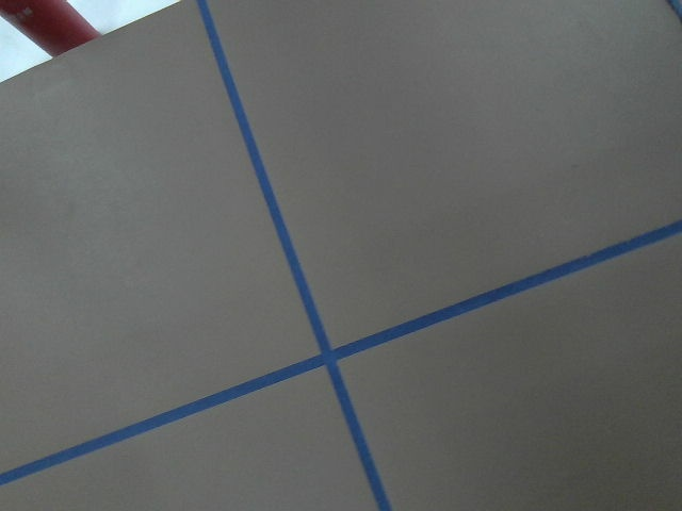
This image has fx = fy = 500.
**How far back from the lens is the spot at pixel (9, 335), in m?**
About 0.477 m.

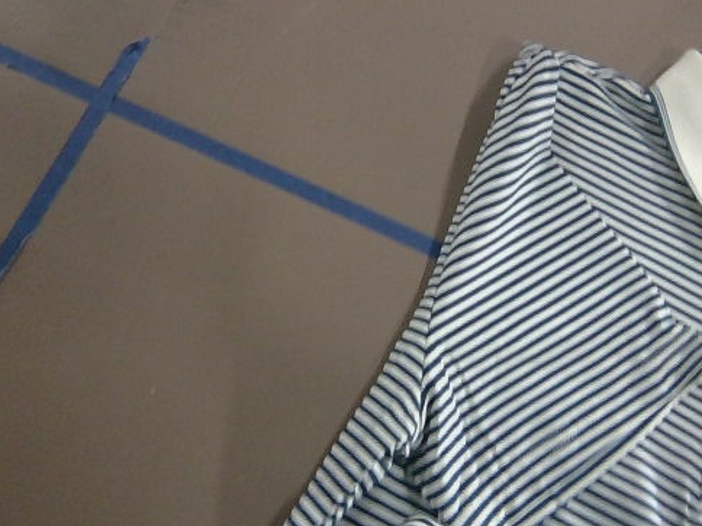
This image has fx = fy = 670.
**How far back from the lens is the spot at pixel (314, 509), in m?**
About 0.308 m.

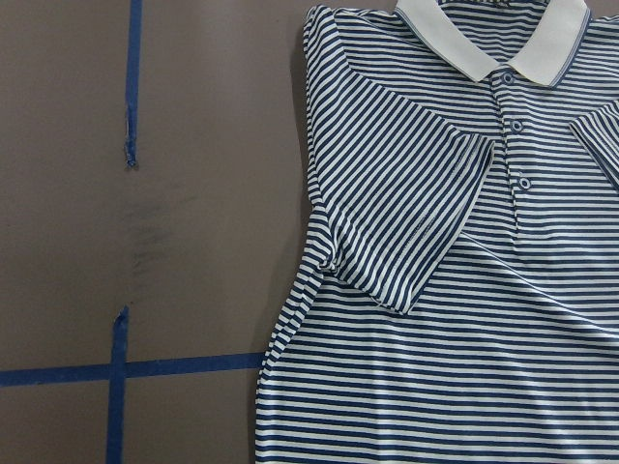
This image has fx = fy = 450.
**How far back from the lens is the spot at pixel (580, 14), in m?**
About 0.420 m.

